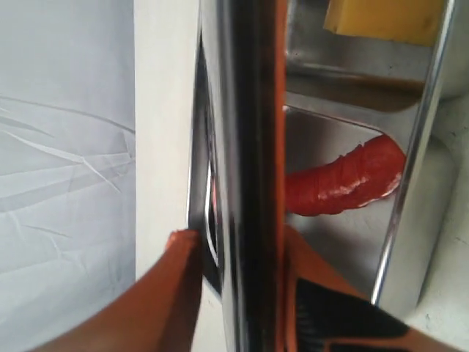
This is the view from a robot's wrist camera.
right of the claw: the cheese near column 406, row 21? Return a boolean.
True
By how much, and which way, is the red sausage near column 365, row 175 off to the side of the gripper? (Unit: centimetres)
Right by 6.2 centimeters.
At what distance from the camera does the red sausage near column 365, row 175 appear? (Unit: centimetres)
17.4 centimeters.
After going 9 centimeters forward, am I still short of the cheese near column 406, row 21? Return a boolean.
False
In the gripper's frame of reference, is the cheese near column 406, row 21 up or down from the jaws' axis, and how much? (Unit: centimetres)
Up by 7.2 centimeters.
